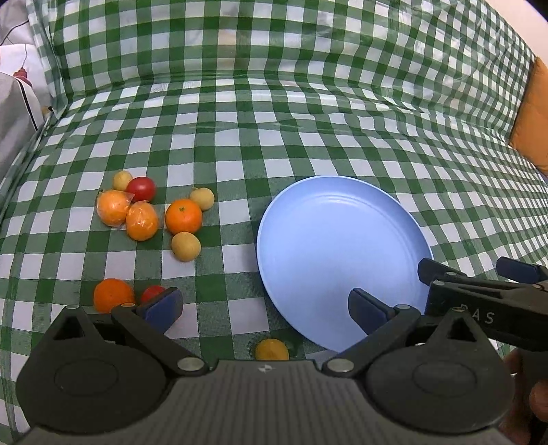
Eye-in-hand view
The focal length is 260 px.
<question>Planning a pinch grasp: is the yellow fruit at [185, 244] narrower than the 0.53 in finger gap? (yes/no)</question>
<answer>no</answer>
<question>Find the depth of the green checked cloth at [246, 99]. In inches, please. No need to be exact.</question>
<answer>The range from the camera to the green checked cloth at [246, 99] is 15 in.</answer>
